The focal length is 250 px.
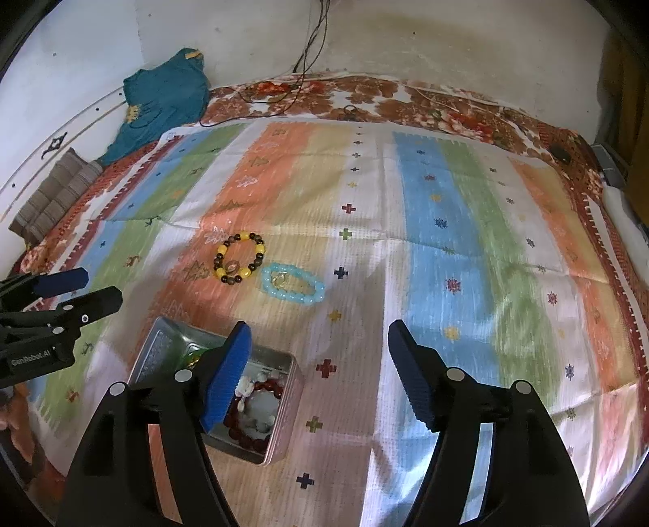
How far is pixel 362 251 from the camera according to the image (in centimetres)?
30.9

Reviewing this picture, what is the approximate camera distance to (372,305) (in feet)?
0.87

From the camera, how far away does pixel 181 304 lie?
27.1cm

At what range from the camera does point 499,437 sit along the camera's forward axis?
0.05m

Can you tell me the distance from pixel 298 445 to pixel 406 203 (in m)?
0.35

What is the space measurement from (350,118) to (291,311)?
0.57 m

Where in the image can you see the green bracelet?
(191, 357)

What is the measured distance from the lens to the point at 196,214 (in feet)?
1.22

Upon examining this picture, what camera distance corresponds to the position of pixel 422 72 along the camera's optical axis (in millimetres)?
640

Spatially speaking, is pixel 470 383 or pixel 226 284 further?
pixel 226 284

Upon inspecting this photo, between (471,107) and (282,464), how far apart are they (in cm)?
97.4

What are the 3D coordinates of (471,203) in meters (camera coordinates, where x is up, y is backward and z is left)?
(0.108, -0.375, -0.259)

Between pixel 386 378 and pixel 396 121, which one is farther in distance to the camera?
pixel 396 121

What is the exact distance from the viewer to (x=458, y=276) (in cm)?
28.2

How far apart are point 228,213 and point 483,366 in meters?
0.41

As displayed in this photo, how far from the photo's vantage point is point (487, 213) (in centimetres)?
36.3

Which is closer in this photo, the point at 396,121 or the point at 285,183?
the point at 285,183

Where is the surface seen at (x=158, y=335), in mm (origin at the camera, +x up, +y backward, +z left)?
(-67, -193, 157)
